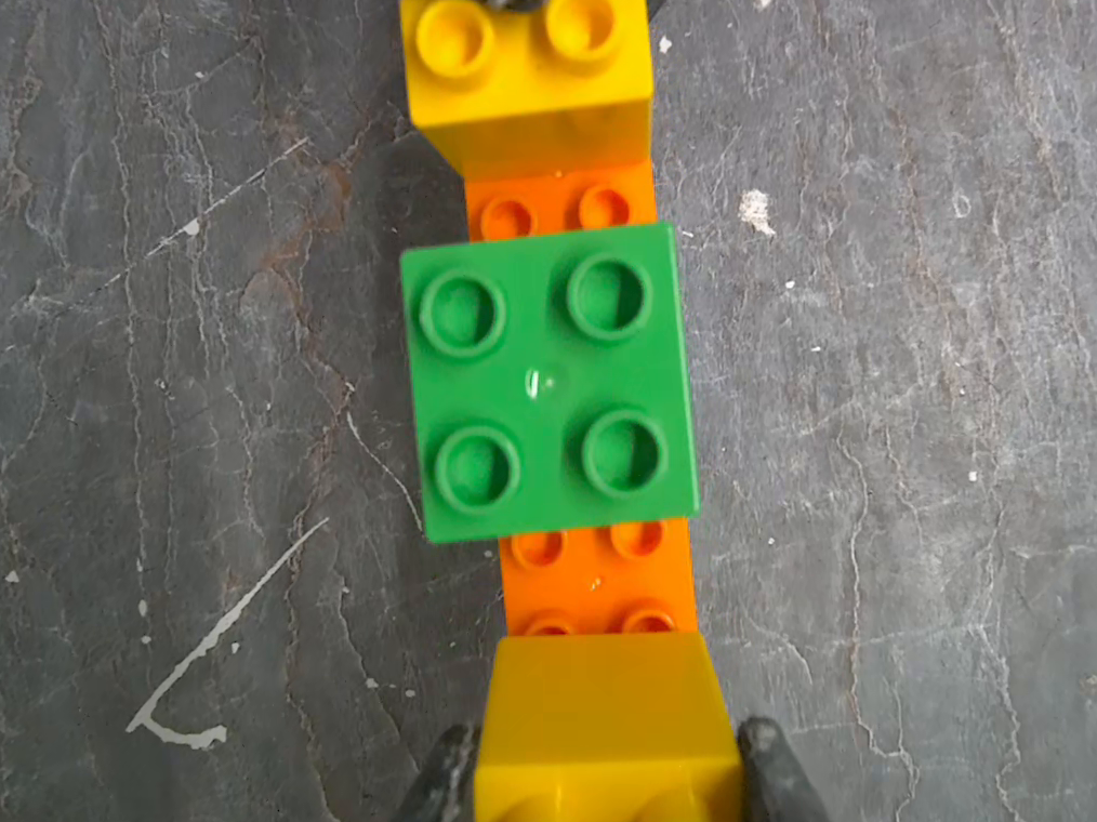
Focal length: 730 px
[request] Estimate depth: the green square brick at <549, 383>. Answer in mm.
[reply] around 94 mm
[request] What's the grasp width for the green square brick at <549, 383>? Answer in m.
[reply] around 0.035 m
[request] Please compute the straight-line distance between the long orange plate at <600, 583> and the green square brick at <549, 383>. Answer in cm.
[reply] around 3.4 cm
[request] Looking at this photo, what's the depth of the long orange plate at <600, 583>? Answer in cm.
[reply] around 11.0 cm
